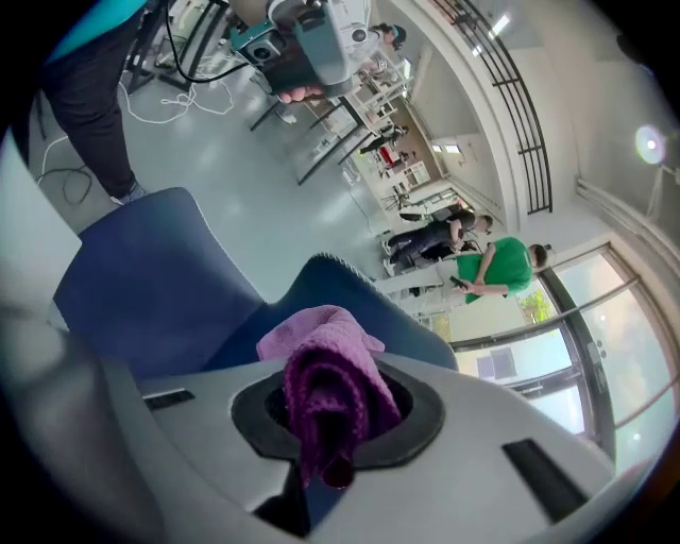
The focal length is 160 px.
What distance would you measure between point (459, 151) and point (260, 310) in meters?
5.266

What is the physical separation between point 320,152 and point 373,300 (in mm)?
2275

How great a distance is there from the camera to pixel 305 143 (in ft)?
5.243

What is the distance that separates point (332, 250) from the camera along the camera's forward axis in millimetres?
1447

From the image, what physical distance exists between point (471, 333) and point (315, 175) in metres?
3.139

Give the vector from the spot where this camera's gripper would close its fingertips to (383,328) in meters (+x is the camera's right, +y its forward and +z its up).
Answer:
(0.058, 0.083, -0.023)

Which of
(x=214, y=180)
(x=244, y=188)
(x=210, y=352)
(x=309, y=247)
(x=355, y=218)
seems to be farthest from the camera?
(x=355, y=218)

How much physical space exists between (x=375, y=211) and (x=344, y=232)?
1426 mm

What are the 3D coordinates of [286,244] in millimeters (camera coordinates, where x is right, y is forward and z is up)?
(-376, 1040, 158)

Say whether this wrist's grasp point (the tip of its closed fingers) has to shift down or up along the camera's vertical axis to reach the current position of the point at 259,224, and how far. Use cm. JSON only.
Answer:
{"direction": "up", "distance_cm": 32.4}

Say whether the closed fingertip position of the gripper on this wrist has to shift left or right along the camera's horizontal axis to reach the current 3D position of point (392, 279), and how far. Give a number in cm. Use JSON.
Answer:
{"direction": "right", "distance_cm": 52.2}

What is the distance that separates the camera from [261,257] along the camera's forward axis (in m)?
0.872

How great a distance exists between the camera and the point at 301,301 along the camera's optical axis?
0.917ft

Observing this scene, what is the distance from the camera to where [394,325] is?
18.7 cm

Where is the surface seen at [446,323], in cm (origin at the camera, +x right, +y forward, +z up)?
(184.3, 244.3, -97.4)

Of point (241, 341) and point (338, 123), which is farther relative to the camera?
point (338, 123)

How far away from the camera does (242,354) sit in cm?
24.9

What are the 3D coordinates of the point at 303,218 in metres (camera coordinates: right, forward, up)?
(-0.315, 1.246, 0.406)

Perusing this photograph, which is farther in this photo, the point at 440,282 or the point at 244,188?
the point at 440,282

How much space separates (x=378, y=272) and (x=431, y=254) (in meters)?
1.518

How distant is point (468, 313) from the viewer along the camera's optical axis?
7.525 ft

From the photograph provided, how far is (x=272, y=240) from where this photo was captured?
3.148ft

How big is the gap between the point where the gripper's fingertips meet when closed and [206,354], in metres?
0.328

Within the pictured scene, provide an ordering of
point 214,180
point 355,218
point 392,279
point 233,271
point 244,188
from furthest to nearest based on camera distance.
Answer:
1. point 355,218
2. point 392,279
3. point 244,188
4. point 214,180
5. point 233,271

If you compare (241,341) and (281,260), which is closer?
(241,341)

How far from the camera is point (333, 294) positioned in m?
0.248

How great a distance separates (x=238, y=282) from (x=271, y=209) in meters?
0.821
